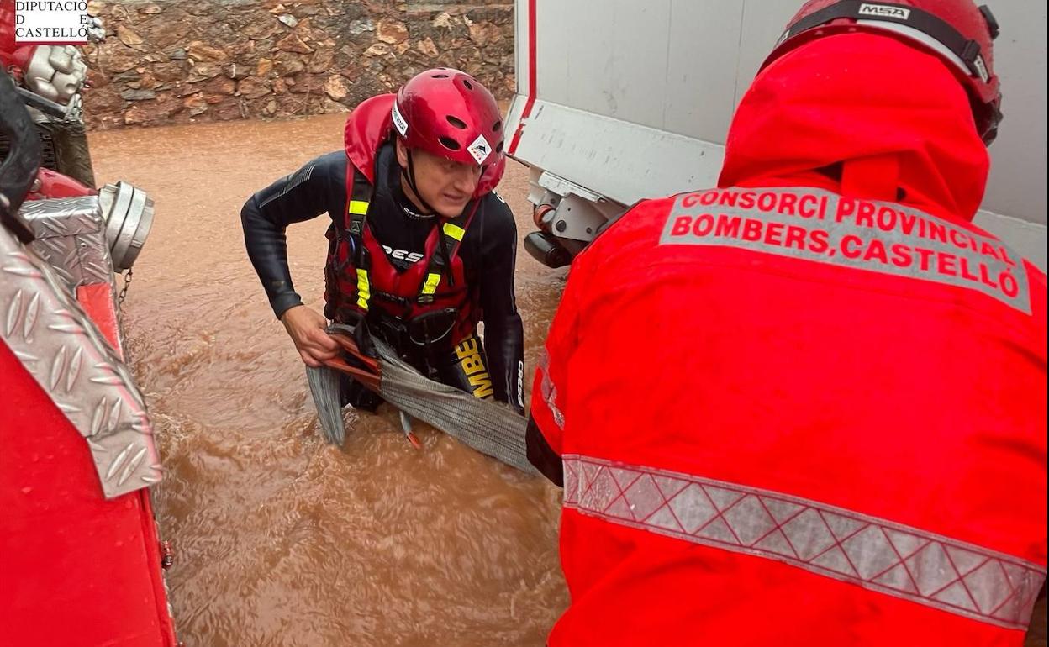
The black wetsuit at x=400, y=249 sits 7.1 feet from the camera.
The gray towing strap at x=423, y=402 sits 7.3 feet from the camera.
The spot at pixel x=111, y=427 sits 4.2 feet from the camera.
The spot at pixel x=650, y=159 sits 7.5 feet from the camera.
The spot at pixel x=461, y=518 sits 6.9 feet from the camera.
